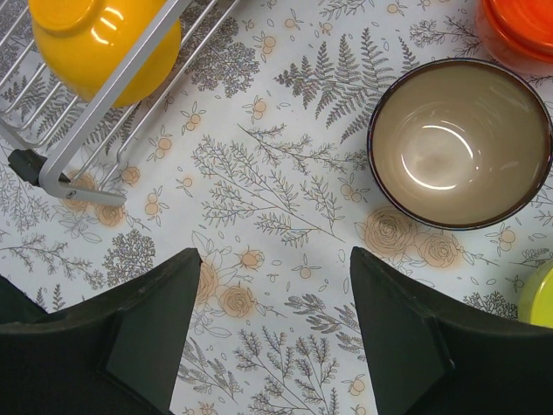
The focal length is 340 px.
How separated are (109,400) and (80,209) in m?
0.30

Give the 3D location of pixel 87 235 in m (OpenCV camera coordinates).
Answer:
(-0.179, 0.026, 0.323)

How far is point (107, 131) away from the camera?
328 millimetres

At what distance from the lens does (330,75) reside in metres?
0.29

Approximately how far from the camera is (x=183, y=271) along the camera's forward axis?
123 mm

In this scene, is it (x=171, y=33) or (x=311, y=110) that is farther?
(x=311, y=110)

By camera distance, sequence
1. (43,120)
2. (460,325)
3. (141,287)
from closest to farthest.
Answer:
1. (460,325)
2. (141,287)
3. (43,120)

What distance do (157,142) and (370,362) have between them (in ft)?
0.89

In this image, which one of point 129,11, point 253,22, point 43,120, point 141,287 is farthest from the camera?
point 43,120

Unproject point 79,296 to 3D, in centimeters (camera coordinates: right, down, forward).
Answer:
(-18.6, 8.4, 31.9)

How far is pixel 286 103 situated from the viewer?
0.30 metres

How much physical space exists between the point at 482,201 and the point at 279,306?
0.17 metres

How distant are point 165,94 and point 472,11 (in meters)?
0.27

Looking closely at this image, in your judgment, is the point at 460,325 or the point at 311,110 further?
the point at 311,110

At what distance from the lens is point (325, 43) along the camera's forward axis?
298 mm

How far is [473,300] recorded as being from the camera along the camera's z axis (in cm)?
26.3

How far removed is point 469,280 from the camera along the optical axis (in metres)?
0.26

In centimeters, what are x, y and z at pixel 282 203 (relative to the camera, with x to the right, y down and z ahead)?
(0.5, -0.4, 29.4)

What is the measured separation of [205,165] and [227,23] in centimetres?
13.3

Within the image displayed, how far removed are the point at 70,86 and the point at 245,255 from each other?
0.19 meters

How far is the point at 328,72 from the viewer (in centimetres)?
29.6

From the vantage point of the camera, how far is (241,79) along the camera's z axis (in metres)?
0.31
